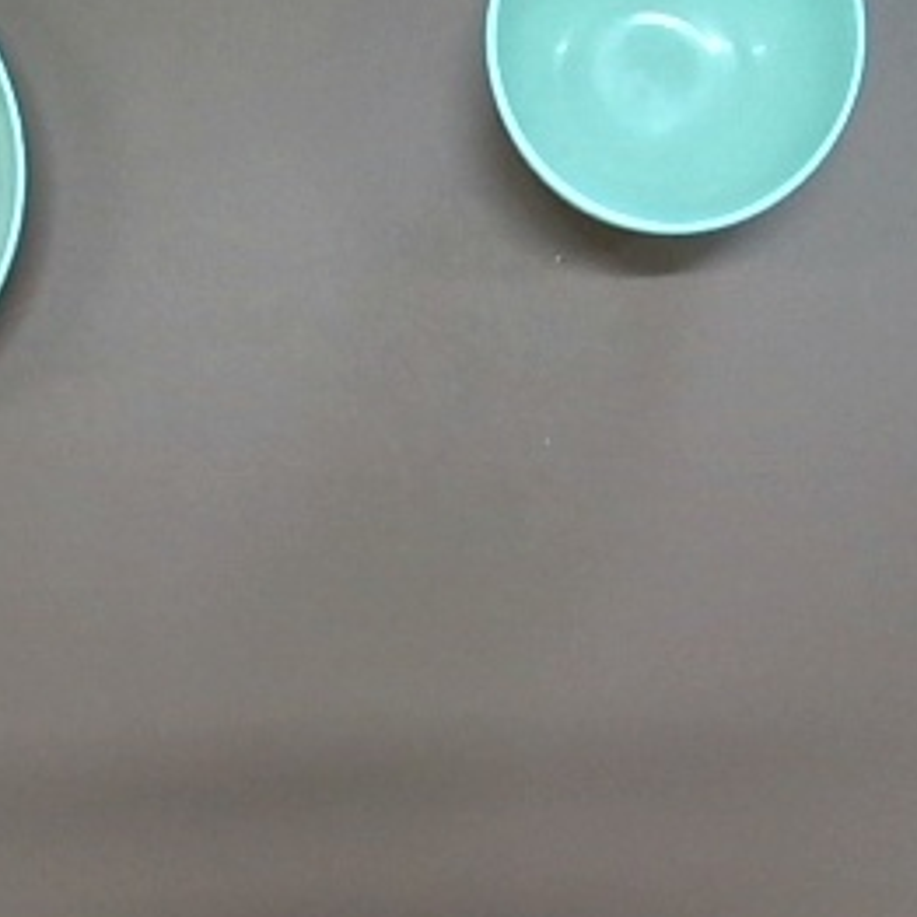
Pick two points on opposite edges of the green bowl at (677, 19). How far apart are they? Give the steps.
Physical size: about 13.3 cm
Edge pixels: (488, 36), (862, 36)
Apparent size = 862 - 488 = 374 px
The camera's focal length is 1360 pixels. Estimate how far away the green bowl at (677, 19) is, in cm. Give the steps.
Distance = focal length * physical size / apparent size = 1360 * 13.3 / 374 = 48.4 cm
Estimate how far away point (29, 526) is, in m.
0.549
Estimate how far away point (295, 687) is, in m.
0.556
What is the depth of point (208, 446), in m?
0.545
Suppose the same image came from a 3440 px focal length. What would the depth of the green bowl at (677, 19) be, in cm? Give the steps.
Distance = focal length * physical size / apparent size = 3440 * 13.3 / 374 = 122.3 cm
